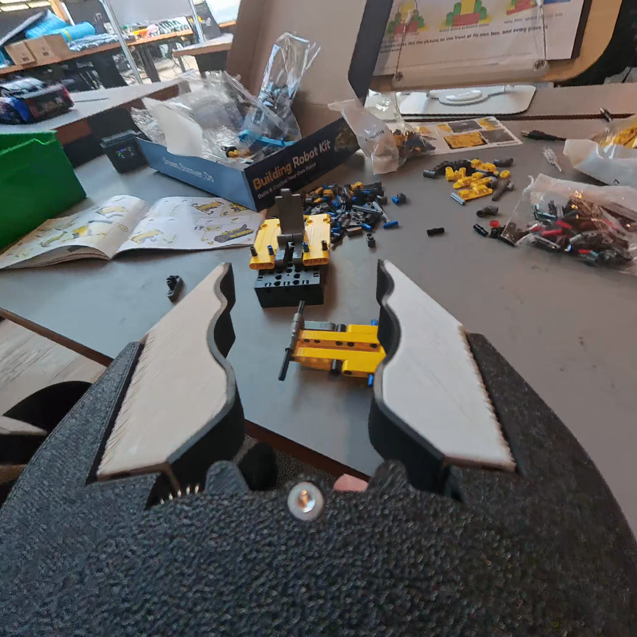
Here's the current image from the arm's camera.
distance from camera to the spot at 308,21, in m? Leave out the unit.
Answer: 0.509
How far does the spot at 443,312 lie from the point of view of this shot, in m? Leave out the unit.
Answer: 0.104
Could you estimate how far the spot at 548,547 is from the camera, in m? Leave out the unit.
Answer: 0.054
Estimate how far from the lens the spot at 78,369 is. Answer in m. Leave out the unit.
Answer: 1.191
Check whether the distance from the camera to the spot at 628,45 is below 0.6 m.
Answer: No.
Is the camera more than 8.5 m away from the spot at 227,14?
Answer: No.
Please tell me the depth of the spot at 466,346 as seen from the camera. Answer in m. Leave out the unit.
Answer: 0.091
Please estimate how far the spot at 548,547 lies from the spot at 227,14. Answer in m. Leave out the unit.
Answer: 5.315
